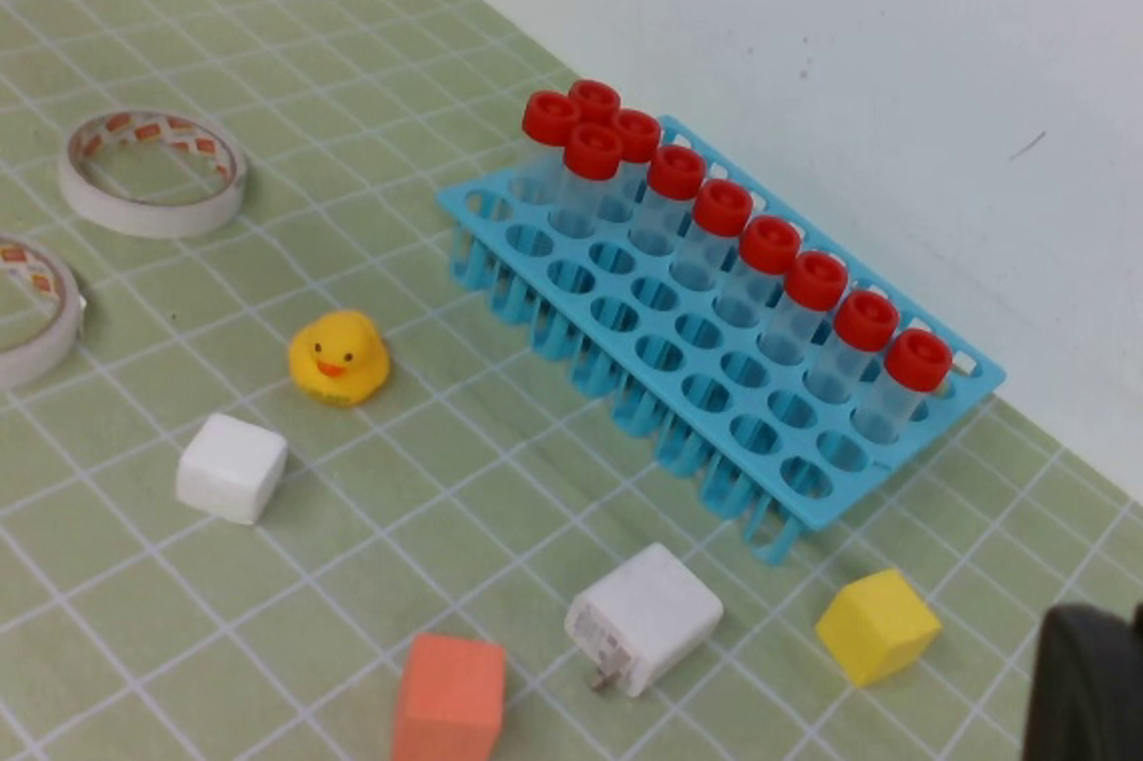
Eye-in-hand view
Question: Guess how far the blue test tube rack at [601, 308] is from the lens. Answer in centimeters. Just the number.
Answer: 64.2

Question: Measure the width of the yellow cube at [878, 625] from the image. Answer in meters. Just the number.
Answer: 0.047

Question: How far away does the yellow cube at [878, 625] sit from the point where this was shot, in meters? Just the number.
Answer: 0.543

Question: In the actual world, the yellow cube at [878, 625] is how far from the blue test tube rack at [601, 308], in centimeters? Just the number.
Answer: 21.7

